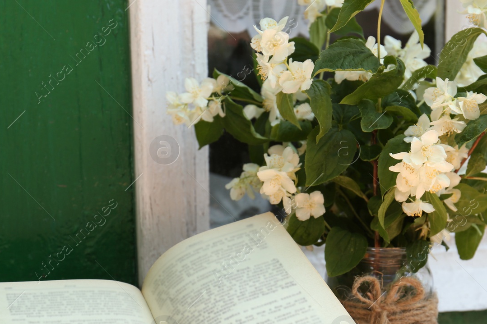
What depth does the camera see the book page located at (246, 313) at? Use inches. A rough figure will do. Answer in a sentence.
It's about 24 in away.
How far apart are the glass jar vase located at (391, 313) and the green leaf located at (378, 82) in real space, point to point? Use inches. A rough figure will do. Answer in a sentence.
The distance is about 7 in.
